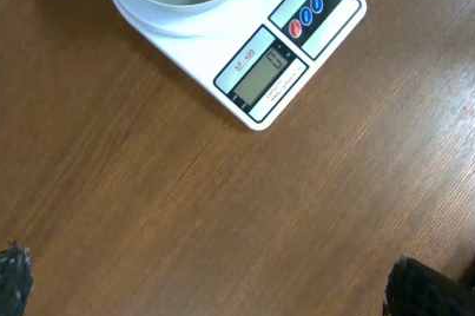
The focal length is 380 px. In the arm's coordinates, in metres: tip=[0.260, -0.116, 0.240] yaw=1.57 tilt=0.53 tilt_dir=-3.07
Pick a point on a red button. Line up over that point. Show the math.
Red button: at (297, 28)
Going straight down, the gripper lands at: (225, 198)
Offset right in the image ≈ 0.062 m
Offset up in the image ≈ 0.148 m
Image right, in the arm's axes = (cos(yaw), sin(yaw)) = (cos(1.57), sin(1.57)) = (0.001, 1.000)
Image up, in the arm's axes = (-sin(yaw), cos(yaw)) = (-1.000, 0.001)
Move = offset right × image right + offset up × image up = 0.062 × (0.001, 1.000) + 0.148 × (-1.000, 0.001) = (-0.148, 0.062) m
Goal = tip + move = (0.260, -0.116) + (-0.148, 0.062) = (0.112, -0.054) m
Distance to move = √((-0.148)² + 0.062²) = 0.160 m
Lined up already (within 0.02 m)? 0.160 ≥ 0.02, so no
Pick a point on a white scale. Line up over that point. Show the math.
White scale: at (252, 46)
Going straight down, the gripper lands at: (225, 198)
Offset right in the image ≈ 0.023 m
Offset up in the image ≈ 0.131 m
Image right, in the arm's axes = (cos(yaw), sin(yaw)) = (cos(1.57), sin(1.57)) = (0.001, 1.000)
Image up, in the arm's axes = (-sin(yaw), cos(yaw)) = (-1.000, 0.001)
Move = offset right × image right + offset up × image up = 0.023 × (0.001, 1.000) + 0.131 × (-1.000, 0.001) = (-0.131, 0.023) m
Goal = tip + move = (0.260, -0.116) + (-0.131, 0.023) = (0.129, -0.093) m
Distance to move = √((-0.131)² + 0.023²) = 0.133 m
Lined up already (within 0.02 m)? 0.133 ≥ 0.02, so no
